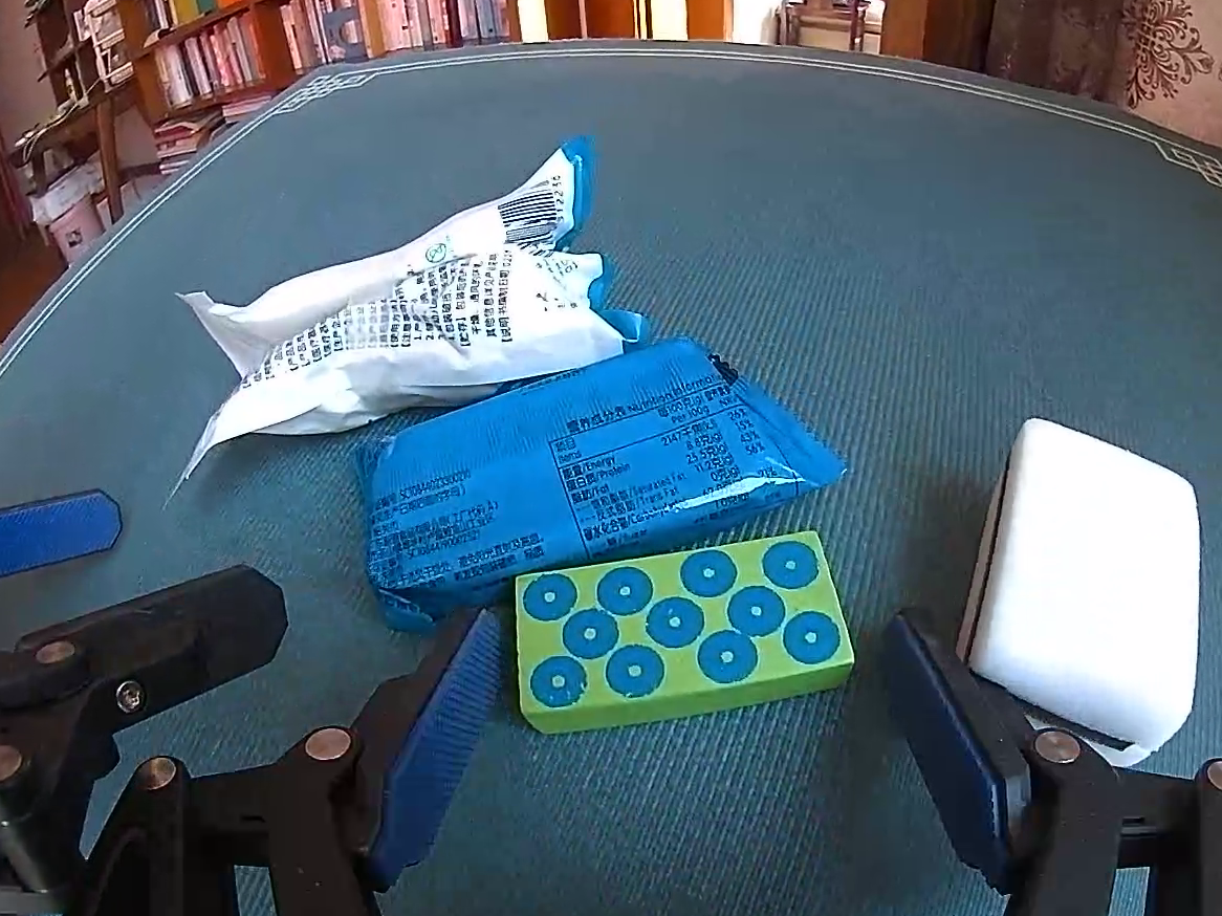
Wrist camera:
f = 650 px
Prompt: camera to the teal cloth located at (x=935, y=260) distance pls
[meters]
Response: About 0.203 meters from the camera.

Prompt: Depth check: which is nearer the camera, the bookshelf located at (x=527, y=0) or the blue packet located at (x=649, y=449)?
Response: The blue packet sits closer.

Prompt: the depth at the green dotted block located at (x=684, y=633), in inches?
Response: I'd say 4.4 inches.

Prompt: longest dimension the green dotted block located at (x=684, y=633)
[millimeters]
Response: My estimate is 59 millimeters.

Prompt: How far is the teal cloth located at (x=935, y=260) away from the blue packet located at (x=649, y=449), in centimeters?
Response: Around 13.3 centimeters.

